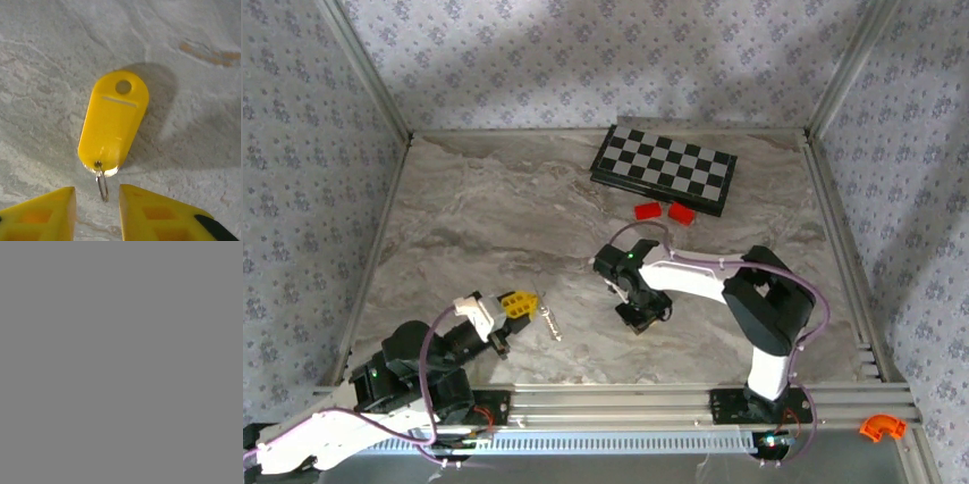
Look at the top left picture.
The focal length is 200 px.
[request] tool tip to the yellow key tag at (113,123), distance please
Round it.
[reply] About 4 centimetres
